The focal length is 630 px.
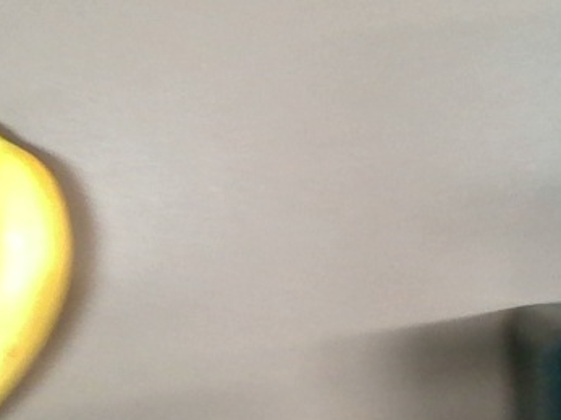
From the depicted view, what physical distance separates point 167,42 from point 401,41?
12.2cm

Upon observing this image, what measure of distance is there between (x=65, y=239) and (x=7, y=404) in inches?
4.41

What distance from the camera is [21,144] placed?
35.3cm

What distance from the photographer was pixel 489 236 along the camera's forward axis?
1.046ft

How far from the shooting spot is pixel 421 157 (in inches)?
12.72

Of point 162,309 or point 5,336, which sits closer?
point 5,336

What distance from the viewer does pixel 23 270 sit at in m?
0.32

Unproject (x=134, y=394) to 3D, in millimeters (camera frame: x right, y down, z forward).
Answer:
(-82, 105, 346)

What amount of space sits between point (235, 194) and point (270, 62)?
7.1cm

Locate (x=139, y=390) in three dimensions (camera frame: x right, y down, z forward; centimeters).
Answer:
(-7.9, 10.2, 34.5)

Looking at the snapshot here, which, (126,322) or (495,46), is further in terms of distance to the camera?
(126,322)

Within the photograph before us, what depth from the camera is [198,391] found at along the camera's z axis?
340 mm

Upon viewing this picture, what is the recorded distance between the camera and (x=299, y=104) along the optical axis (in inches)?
13.05

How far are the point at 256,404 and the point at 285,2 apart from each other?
8.41 inches

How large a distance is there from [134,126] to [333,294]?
140 mm

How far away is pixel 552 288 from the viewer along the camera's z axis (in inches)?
12.41

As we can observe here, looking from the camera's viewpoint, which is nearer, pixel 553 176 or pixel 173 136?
pixel 553 176

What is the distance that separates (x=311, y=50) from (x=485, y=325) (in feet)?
0.55

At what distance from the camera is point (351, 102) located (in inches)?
12.90

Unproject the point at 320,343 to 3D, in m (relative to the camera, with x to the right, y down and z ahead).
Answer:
(0.022, 0.072, 0.331)

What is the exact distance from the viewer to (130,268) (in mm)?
346
